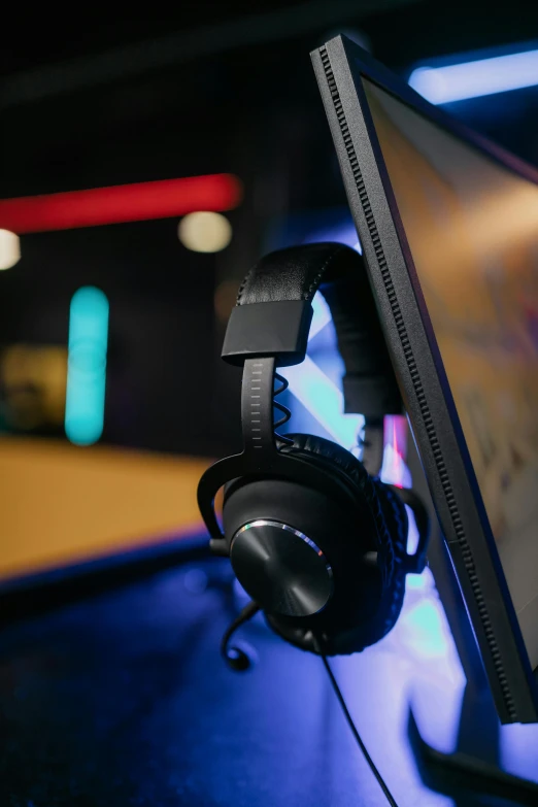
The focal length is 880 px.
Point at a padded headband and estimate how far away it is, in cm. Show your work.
Pixel: (291, 320)
Opposite edges: (251, 270), (400, 398)
Size in the image = √((400 - 251)² + (398 - 270)²) = 196 px
Physical size ≈ 9.6 cm
Distance = focal length × physical size / size in the image = 880 × 9.6 / 196 = 43.1 cm
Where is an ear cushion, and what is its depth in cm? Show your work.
Pixel: (383, 523)
Opposite edges: (330, 440), (398, 615)
Size in the image = √((398 - 330)² + (615 - 440)²) = 188 px
Physical size ≈ 9.3 cm
Distance = focal length × physical size / size in the image = 880 × 9.3 / 188 = 43.5 cm
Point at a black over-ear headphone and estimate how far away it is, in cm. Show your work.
Pixel: (303, 478)
Opposite edges: (297, 249), (328, 651)
Size in the image = √((328 - 297)² + (651 - 249)²) = 403 px
Physical size ≈ 19.1 cm
Distance = focal length × physical size / size in the image = 880 × 19.1 / 403 = 41.7 cm
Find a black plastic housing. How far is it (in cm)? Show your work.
Pixel: (268, 332)
Opposite edges: (224, 341), (309, 323)
Size in the image = √((309 - 224)² + (341 - 323)²) = 87 px
Physical size ≈ 4.0 cm
Distance = focal length × physical size / size in the image = 880 × 4.0 / 87 = 40.5 cm
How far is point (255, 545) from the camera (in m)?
0.415
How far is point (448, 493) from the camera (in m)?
0.366
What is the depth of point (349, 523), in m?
0.412
